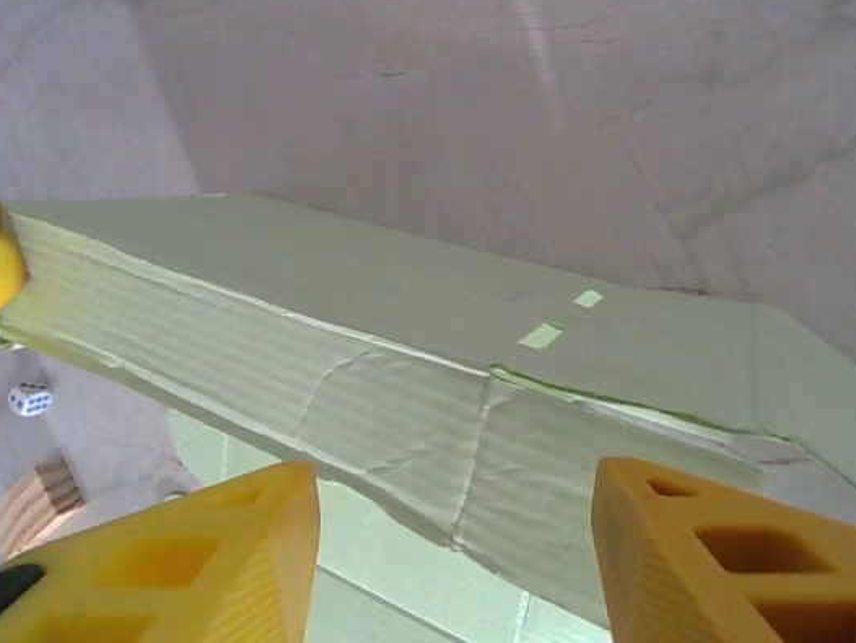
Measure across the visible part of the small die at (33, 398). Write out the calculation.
True span ≈ 2.0 cm
Edge pixels: (8, 398), (51, 398)
Span in pixels = 51 − 8 = 43 px
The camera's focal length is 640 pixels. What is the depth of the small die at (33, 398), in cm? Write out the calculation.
Distance from the camera = focal length × true span / span in pixels = 640 × 2.0 / 43 = 29.8 cm
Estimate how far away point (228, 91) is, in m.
0.26
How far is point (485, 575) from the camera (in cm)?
22.7
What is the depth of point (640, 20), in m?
0.19
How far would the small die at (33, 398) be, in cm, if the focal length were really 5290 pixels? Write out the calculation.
Distance from the camera = focal length × true span / span in pixels = 5290 × 2.0 / 43 = 246.0 cm
